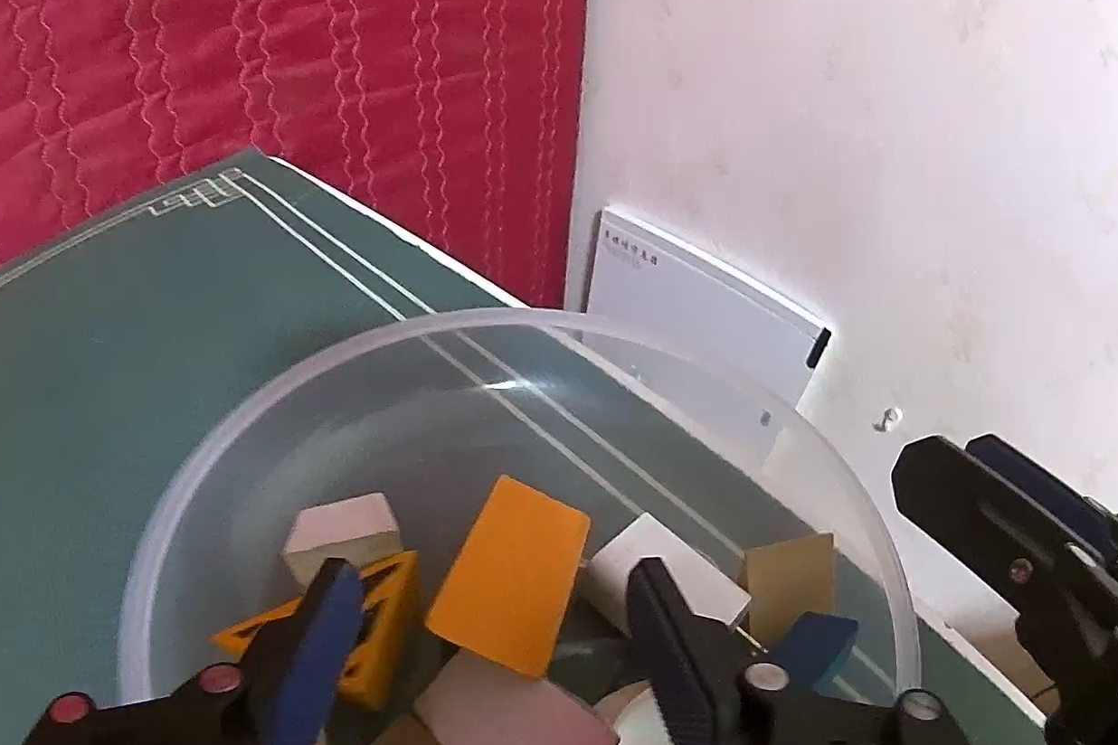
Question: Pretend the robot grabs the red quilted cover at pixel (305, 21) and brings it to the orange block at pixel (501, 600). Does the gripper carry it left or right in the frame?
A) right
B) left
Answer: A) right

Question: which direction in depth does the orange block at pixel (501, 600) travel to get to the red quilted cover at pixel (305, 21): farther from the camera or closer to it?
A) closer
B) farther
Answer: B) farther

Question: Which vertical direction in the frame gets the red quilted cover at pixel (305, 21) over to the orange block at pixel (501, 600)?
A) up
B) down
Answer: B) down

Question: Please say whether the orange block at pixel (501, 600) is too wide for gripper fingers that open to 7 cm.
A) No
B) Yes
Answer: A) No

